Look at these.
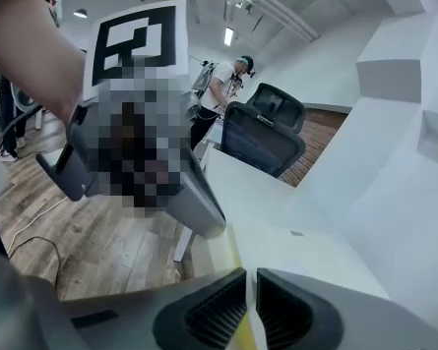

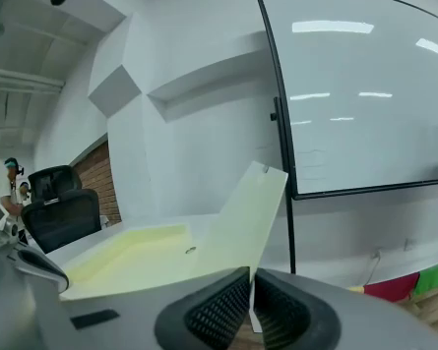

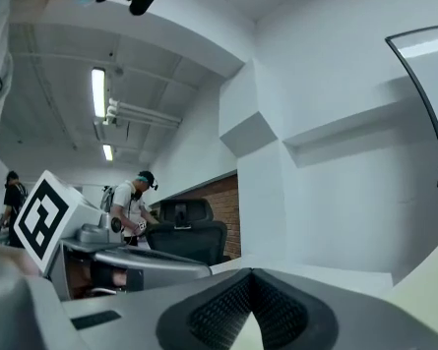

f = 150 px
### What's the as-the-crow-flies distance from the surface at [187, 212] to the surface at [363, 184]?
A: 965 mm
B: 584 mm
A

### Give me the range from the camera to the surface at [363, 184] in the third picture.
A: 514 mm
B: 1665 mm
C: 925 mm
A

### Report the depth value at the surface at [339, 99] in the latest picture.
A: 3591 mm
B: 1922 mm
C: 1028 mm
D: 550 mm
D

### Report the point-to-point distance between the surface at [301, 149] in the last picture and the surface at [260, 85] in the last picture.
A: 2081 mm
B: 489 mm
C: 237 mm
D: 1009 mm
B

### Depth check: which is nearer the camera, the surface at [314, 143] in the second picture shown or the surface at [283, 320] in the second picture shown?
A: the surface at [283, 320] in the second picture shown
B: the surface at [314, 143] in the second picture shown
A

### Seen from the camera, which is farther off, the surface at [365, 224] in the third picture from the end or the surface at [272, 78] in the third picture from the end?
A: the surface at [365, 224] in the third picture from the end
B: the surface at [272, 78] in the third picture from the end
B

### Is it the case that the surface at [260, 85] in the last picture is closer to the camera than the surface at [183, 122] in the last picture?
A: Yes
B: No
A

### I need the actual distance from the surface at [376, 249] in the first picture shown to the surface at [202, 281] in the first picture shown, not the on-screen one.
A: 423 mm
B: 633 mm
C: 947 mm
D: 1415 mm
B

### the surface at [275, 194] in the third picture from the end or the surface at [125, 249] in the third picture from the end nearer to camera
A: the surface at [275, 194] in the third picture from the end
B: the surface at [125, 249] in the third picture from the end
A

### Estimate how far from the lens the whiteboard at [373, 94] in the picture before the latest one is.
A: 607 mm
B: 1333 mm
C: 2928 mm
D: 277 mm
D

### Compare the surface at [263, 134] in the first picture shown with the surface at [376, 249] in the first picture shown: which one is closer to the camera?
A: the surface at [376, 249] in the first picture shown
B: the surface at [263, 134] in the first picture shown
A

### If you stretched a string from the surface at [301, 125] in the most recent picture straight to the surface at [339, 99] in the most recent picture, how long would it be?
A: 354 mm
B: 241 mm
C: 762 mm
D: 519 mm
B

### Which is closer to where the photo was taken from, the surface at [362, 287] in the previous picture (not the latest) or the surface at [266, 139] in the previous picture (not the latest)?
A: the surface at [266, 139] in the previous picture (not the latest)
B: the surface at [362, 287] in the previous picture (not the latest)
B

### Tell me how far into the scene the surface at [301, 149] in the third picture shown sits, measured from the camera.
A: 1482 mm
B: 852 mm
B

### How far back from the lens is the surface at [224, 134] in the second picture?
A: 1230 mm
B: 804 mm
B

